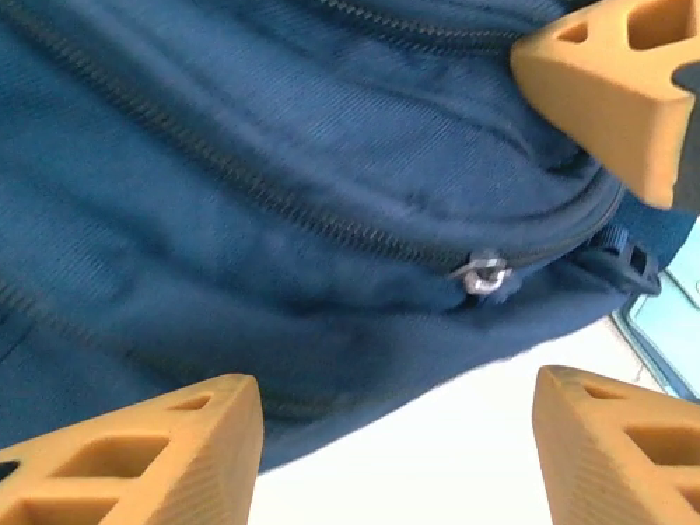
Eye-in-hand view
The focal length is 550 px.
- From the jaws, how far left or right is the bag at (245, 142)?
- 2.6 cm left
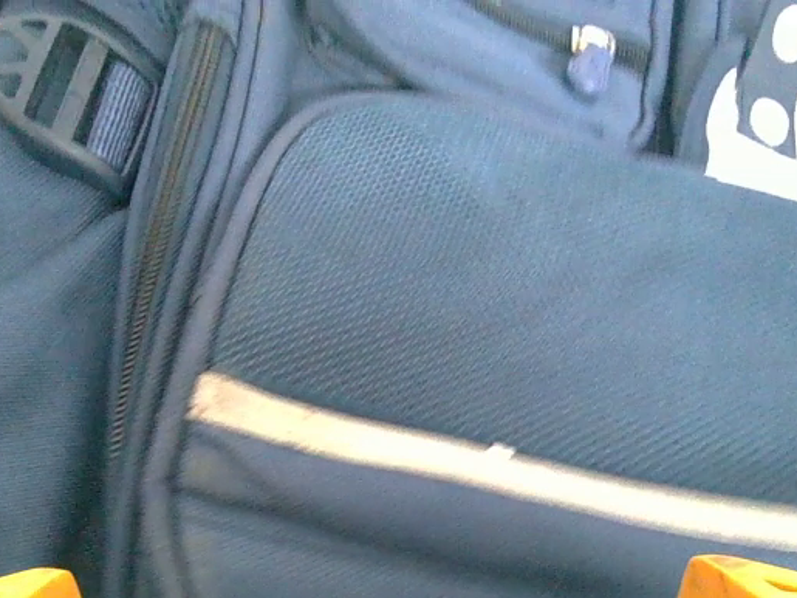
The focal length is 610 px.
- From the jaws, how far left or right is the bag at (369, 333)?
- 0.1 cm left
